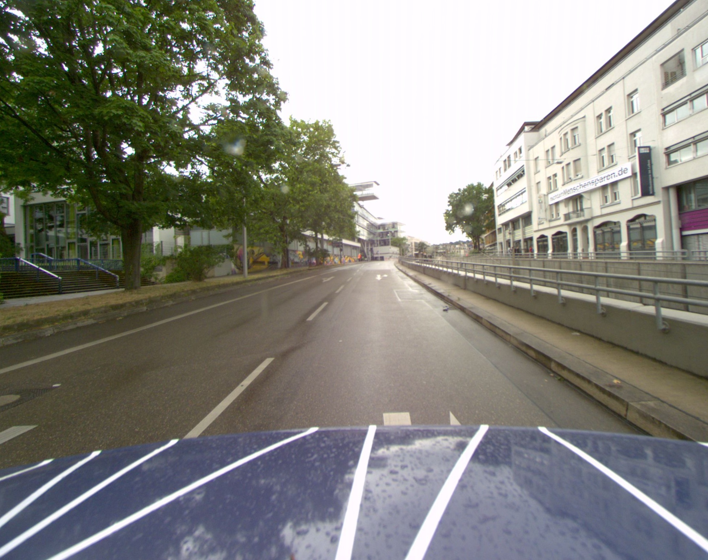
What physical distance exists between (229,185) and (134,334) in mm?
10912

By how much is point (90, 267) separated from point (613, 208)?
46.3 metres

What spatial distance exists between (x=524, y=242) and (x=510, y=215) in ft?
18.6

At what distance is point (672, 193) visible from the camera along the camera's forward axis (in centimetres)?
2340

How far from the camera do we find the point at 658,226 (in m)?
24.6

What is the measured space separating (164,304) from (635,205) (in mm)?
34971

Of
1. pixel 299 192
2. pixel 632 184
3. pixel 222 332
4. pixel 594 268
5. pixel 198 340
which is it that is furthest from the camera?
pixel 632 184

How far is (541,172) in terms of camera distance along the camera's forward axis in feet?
136

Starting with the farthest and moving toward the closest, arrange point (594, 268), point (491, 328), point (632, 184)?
point (632, 184), point (594, 268), point (491, 328)

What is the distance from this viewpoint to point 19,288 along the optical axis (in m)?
19.8

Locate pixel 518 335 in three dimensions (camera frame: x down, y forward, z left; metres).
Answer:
(0.99, 5.86, -2.98)

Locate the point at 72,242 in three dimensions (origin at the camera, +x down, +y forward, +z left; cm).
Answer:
(-402, 3590, 2900)

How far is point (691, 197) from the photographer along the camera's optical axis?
23386 millimetres

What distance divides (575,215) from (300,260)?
35740 mm

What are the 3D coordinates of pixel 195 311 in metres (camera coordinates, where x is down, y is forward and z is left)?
(1.04, 11.68, 5.34)

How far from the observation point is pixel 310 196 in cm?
2558

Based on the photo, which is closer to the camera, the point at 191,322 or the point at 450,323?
the point at 450,323

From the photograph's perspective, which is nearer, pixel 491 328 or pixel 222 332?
pixel 491 328

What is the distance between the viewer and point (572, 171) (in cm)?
3394

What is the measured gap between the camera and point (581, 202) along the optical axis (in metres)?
34.3

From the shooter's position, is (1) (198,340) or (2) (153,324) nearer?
(1) (198,340)

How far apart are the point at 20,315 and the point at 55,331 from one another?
329 centimetres

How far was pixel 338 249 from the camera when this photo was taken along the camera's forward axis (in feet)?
220
